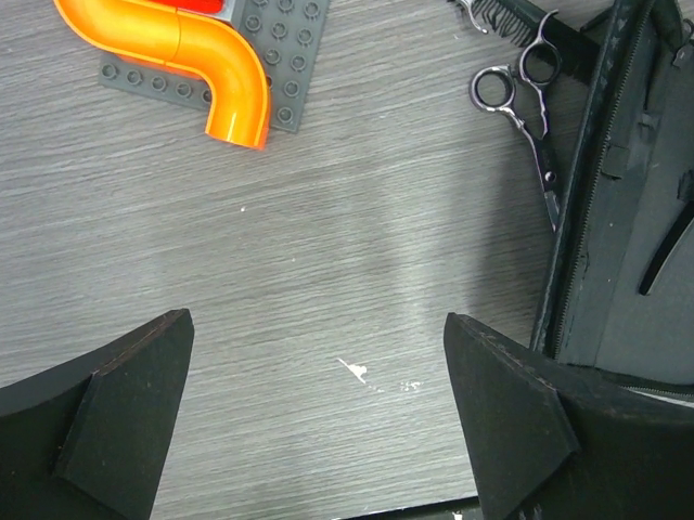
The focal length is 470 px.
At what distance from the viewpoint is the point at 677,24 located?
26.1 cm

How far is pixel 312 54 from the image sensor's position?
0.282 meters

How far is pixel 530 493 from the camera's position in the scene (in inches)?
3.51

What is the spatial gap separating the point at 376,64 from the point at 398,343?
6.95 inches

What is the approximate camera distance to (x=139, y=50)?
10.30 inches

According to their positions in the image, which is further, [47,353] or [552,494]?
[47,353]

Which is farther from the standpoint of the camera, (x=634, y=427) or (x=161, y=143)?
(x=161, y=143)

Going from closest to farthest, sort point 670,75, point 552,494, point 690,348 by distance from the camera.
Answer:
point 552,494
point 670,75
point 690,348

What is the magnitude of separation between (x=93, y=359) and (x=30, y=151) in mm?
263

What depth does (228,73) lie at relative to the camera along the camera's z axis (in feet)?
0.865

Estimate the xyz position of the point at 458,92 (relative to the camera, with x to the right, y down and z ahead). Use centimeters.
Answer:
(6.8, -10.3, 29.2)

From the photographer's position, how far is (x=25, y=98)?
0.949 ft

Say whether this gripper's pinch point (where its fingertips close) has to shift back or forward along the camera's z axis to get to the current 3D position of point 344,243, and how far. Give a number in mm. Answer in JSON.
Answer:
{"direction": "forward", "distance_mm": 150}

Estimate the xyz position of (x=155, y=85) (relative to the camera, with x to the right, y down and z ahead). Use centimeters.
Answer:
(-11.8, -10.8, 28.3)

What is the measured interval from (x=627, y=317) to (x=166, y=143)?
1.022 feet

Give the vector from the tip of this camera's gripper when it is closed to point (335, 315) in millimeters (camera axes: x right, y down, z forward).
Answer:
(3, 17, 154)

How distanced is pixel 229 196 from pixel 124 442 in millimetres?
217

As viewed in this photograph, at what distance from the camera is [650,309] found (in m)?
0.300

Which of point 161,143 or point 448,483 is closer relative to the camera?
point 161,143

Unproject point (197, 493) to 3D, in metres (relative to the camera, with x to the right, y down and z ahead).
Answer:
(-0.102, 0.159, 0.312)

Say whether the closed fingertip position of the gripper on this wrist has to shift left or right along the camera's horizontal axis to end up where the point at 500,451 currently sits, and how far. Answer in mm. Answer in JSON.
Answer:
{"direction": "right", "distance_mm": 44}

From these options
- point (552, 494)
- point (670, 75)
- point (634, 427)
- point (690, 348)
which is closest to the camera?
point (634, 427)

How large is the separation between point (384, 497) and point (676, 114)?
0.989ft

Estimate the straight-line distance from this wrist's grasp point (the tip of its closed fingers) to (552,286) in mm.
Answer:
131

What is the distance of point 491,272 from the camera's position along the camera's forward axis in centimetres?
30.2

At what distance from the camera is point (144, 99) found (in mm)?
291

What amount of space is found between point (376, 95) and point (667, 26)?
160 mm
